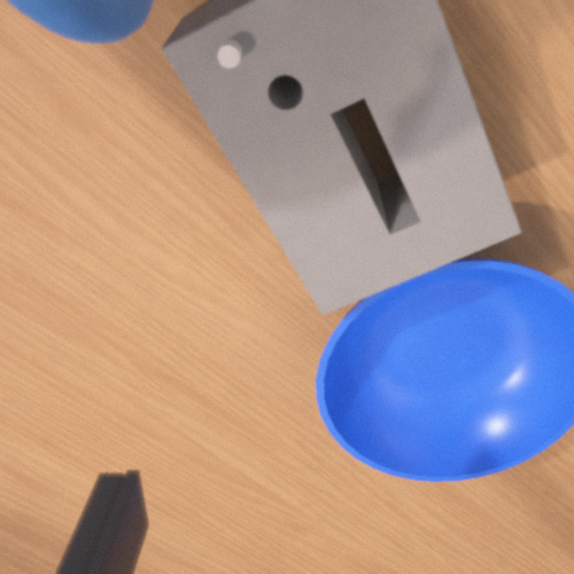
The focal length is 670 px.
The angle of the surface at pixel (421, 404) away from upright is 62 degrees.
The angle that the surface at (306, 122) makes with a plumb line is 90 degrees.
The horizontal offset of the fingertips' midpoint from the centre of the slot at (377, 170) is 2 centimeters.
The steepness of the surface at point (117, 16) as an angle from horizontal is 81 degrees.
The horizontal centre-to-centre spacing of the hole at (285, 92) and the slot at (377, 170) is 4 centimeters.
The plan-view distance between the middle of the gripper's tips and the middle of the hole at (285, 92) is 5 centimeters.
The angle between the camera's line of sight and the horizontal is 57 degrees.
